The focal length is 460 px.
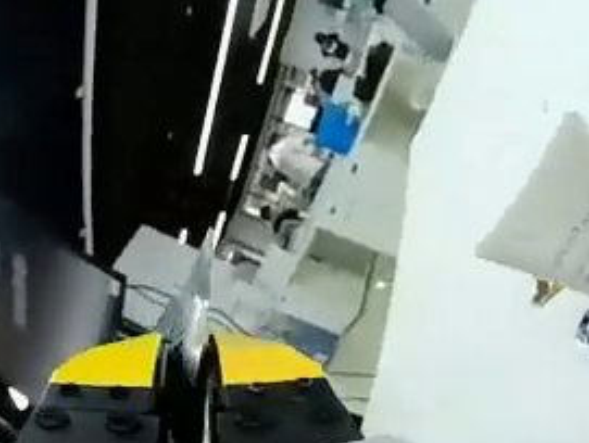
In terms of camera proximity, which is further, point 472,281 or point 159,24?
point 159,24

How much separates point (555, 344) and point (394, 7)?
81.74 inches

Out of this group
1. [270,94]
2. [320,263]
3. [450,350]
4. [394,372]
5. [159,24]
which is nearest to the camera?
[450,350]

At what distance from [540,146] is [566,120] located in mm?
432

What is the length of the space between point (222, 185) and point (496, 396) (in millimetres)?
5702

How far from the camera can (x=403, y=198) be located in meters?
2.863

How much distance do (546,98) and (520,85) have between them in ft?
0.345

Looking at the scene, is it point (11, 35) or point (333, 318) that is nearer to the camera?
point (11, 35)

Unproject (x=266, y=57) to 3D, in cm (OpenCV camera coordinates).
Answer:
(-31.7, -205.2, 552.6)

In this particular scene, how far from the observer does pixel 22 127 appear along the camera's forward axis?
2557 millimetres

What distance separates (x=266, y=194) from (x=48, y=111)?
3.398m

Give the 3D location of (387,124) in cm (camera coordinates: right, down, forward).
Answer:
(59.8, -58.0, 280.7)

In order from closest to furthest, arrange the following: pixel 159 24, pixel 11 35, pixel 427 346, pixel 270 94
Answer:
pixel 427 346
pixel 11 35
pixel 159 24
pixel 270 94

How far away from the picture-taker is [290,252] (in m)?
3.990

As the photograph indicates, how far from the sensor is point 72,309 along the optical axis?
27.40 inches

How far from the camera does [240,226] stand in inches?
234.01

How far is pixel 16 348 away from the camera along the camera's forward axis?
84.1cm

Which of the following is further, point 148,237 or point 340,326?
point 148,237

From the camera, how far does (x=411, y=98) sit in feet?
8.943

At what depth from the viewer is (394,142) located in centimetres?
274.9

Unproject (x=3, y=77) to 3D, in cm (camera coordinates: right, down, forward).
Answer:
(-168.7, -81.2, 219.6)

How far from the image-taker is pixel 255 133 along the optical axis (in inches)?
230.07

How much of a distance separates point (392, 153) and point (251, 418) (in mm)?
2718
